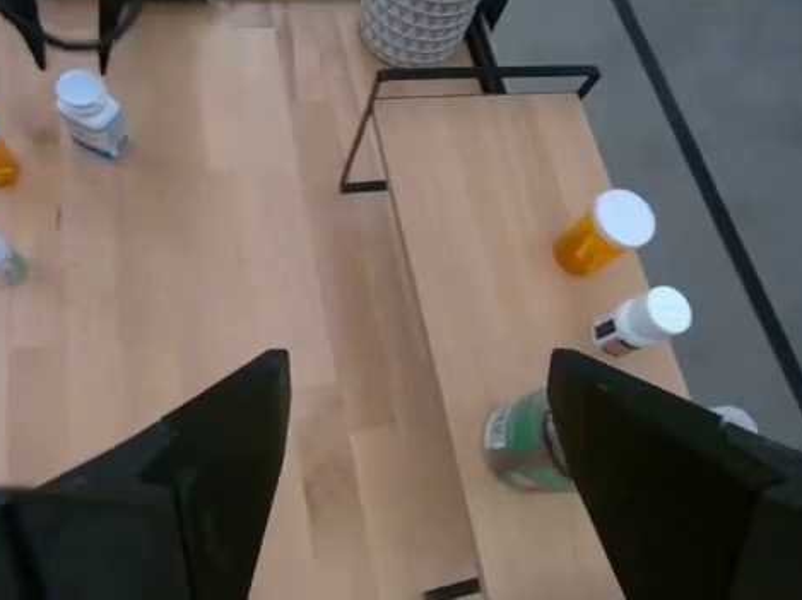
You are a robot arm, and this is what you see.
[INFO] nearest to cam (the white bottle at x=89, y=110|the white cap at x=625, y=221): The white cap.
